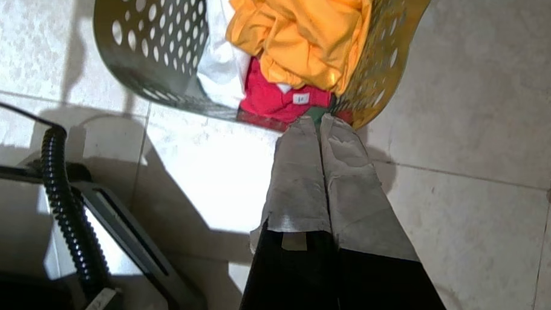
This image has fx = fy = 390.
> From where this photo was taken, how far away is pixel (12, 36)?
About 64.5cm
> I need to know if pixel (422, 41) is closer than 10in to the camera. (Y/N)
N
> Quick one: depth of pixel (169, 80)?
About 49.1cm
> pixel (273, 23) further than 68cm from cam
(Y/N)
N
